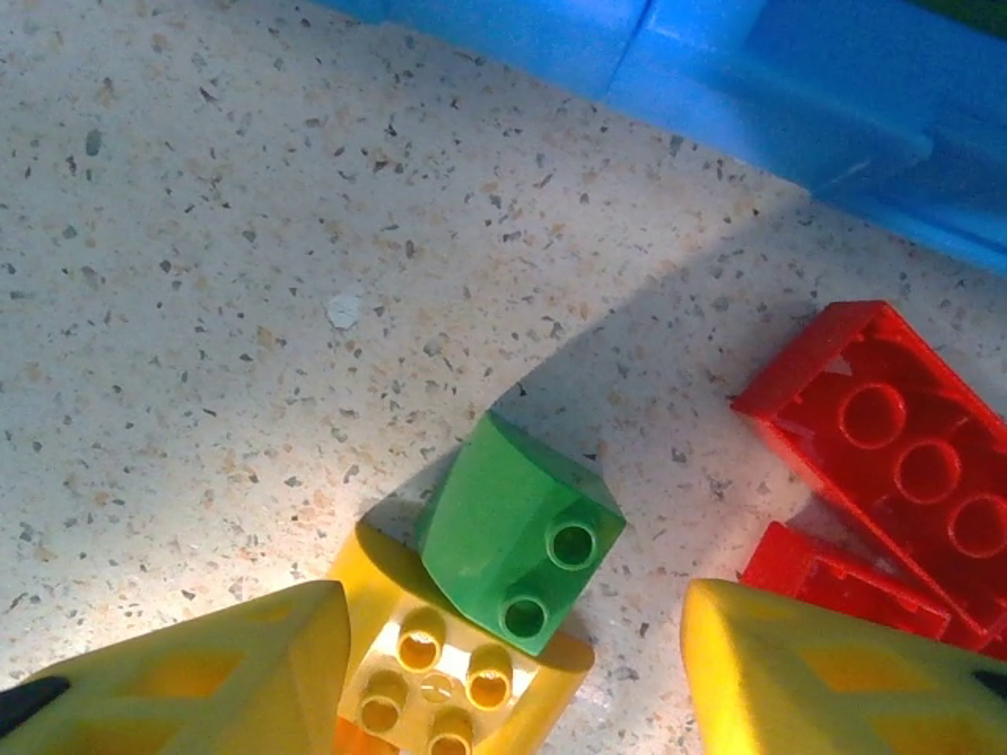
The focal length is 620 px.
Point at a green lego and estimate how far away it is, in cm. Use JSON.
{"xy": [520, 526], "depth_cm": 11.3}
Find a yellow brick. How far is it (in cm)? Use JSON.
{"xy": [435, 685], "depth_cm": 12.4}
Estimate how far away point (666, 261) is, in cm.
13.5
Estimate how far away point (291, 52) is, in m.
0.129
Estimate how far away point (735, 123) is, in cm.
9.4
